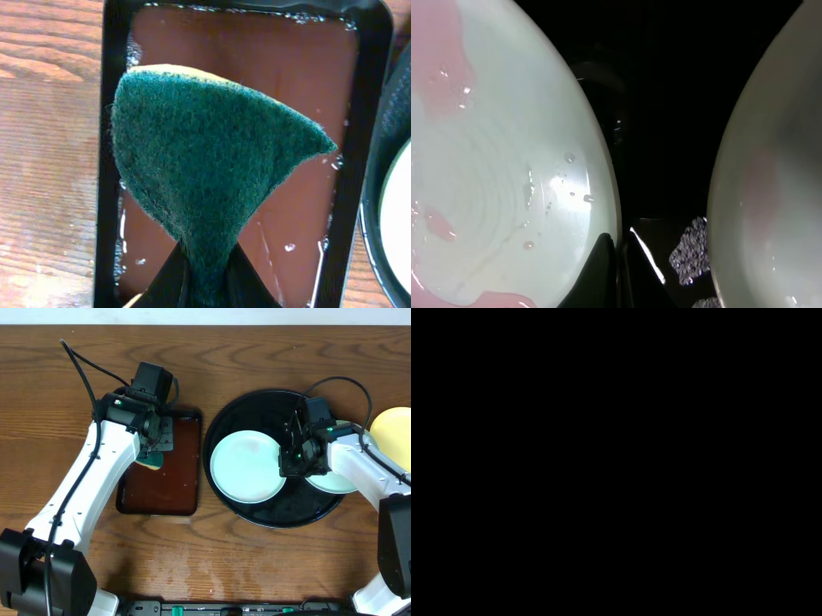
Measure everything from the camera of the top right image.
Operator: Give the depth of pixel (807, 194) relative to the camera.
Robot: About 8.5 centimeters
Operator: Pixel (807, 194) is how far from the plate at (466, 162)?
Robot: About 12.1 centimeters
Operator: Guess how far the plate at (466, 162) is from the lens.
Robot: About 11.1 centimeters
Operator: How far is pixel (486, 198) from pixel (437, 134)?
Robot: About 3.2 centimeters
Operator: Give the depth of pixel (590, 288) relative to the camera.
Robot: About 6.0 centimeters
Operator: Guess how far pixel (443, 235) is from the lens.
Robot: About 12.3 centimeters
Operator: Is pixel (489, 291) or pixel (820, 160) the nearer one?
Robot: Pixel (820, 160)
